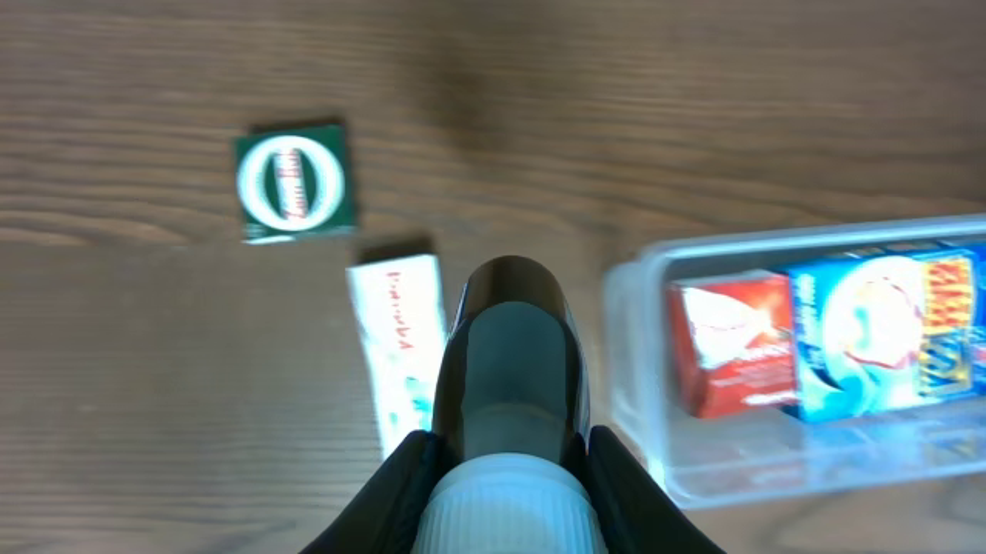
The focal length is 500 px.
What's the grasp width for the green square box? [cm] Round it.
6 centimeters.
Work out how far the white cap is from the camera's viewpoint. [cm] Round it.
7 centimeters.
